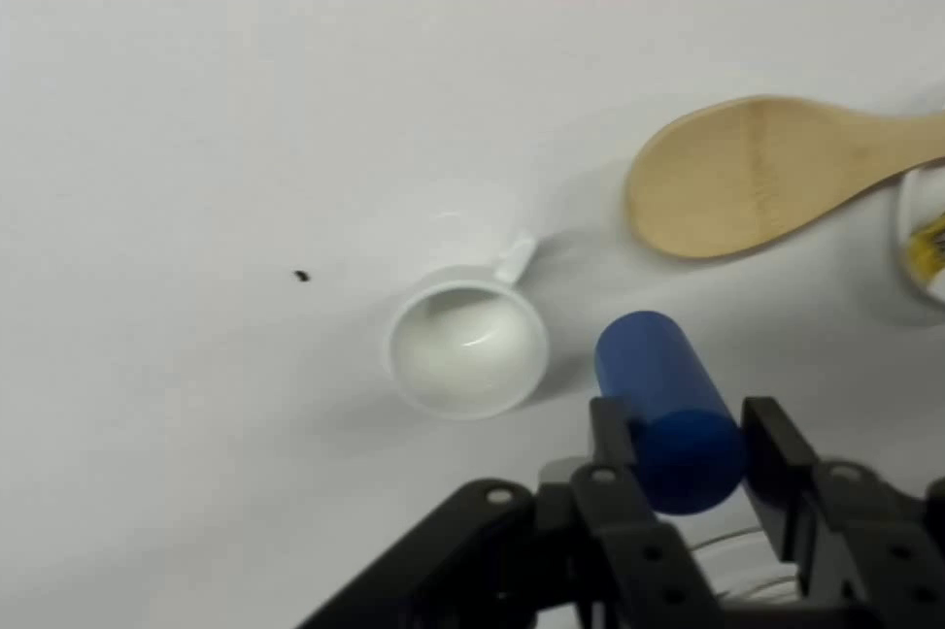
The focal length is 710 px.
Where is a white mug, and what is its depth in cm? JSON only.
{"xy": [464, 352], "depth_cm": 31.5}
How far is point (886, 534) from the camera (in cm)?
10.1
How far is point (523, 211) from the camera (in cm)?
29.5
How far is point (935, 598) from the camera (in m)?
0.088
